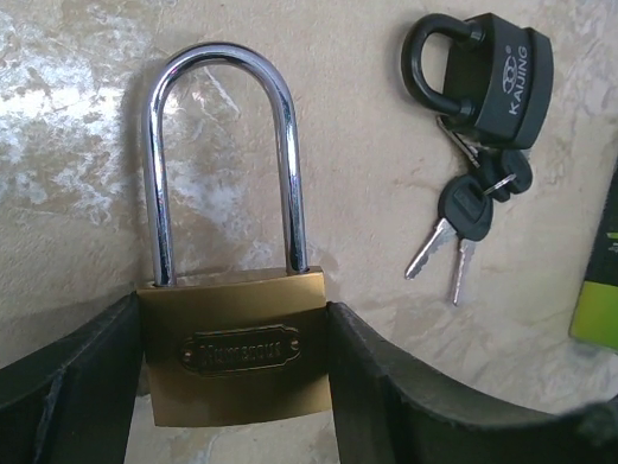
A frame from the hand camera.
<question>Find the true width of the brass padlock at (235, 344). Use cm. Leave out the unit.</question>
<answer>4.7</answer>
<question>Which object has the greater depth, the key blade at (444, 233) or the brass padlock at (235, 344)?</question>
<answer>key blade</answer>
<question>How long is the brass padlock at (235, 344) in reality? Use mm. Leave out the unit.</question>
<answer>116</answer>
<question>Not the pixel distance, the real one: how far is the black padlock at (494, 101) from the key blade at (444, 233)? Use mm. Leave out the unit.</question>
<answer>66</answer>
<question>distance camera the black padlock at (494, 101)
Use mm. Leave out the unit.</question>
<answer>209</answer>
